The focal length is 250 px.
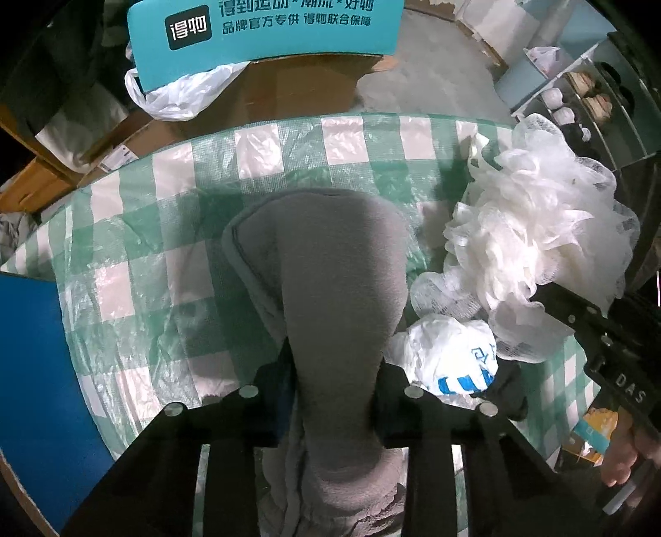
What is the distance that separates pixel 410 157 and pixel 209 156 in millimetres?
142

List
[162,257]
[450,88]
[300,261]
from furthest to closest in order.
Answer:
1. [450,88]
2. [162,257]
3. [300,261]

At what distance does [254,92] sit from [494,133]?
320mm

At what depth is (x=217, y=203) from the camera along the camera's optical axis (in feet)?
0.468

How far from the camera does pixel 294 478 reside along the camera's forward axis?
90 mm

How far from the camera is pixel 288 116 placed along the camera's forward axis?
1.252ft

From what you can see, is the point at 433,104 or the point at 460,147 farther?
the point at 433,104

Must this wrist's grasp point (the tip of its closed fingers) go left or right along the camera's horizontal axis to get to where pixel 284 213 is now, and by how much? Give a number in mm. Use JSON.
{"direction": "left", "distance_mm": 22}

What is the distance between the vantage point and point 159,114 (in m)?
0.217

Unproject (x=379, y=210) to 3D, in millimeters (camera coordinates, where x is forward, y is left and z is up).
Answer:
(127, -26, 36)

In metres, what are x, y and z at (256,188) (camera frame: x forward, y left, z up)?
(0.148, 0.046, 0.057)

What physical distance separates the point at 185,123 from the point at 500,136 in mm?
428

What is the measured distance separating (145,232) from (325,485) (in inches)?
6.78

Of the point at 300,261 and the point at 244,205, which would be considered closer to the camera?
the point at 300,261

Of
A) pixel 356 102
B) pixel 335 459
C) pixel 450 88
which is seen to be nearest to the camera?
pixel 335 459

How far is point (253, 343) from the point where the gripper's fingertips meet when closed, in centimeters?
5.0

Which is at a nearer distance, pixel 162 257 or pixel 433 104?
pixel 162 257

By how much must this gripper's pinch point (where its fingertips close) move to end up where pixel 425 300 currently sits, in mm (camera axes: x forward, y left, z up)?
(27, -64, 20)

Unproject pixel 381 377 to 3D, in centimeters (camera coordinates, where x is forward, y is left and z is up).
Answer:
(9.1, -2.0, -3.8)

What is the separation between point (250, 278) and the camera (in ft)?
0.408

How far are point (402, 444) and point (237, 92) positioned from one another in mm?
411

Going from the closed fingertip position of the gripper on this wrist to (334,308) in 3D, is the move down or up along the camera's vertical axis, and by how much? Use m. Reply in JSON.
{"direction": "up", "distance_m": 0.023}

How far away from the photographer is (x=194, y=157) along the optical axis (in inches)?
5.26

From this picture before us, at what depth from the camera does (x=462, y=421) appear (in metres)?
0.064

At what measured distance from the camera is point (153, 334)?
130 millimetres

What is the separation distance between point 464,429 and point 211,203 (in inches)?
6.70

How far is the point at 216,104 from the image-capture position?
0.281 metres
